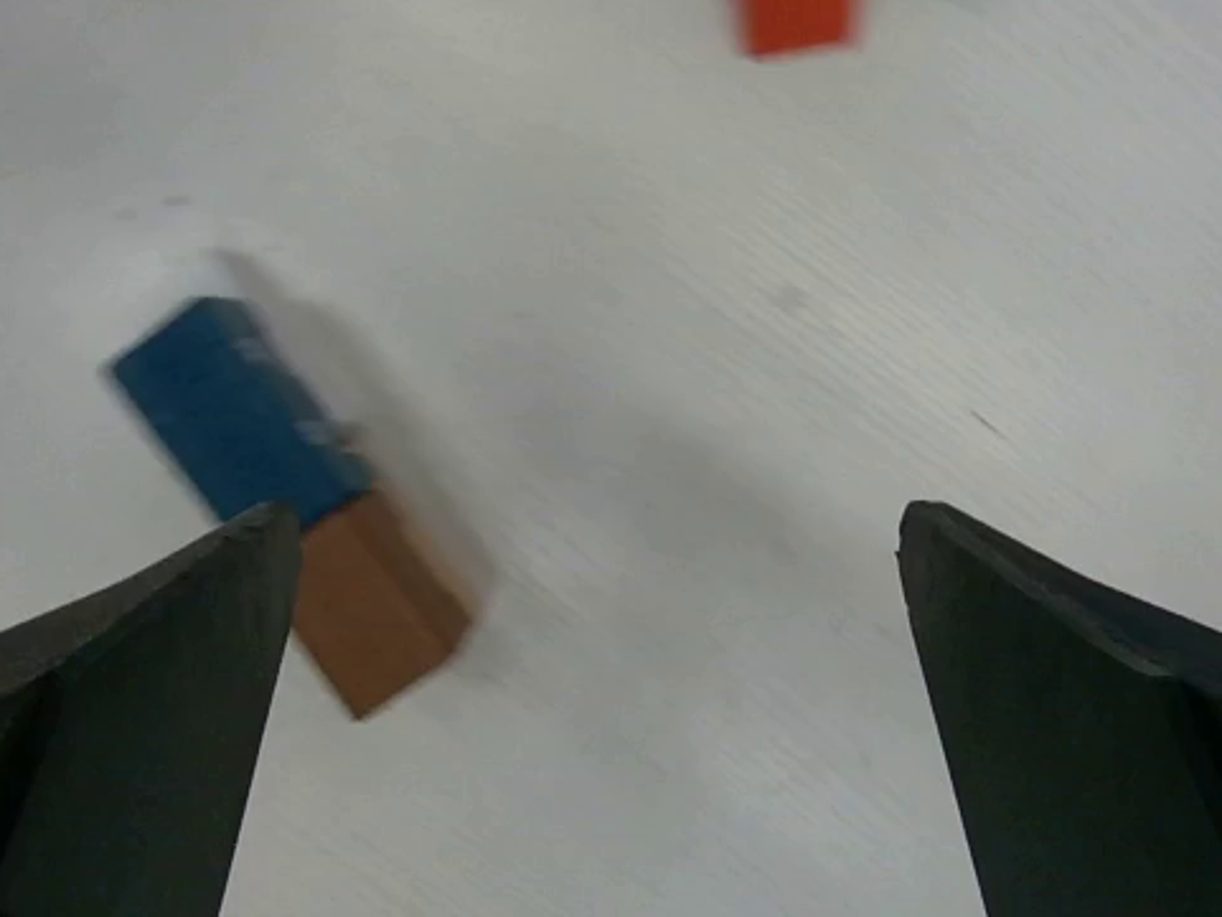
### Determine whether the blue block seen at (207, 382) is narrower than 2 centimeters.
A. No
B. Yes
A.

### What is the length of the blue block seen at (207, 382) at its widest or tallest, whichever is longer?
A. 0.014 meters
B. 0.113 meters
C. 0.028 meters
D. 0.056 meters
D.

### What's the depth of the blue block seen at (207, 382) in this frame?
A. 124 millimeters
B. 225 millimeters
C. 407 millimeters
B.

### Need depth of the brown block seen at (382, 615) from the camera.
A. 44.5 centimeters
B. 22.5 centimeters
B.

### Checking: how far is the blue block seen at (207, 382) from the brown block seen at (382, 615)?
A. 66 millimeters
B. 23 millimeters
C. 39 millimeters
A.

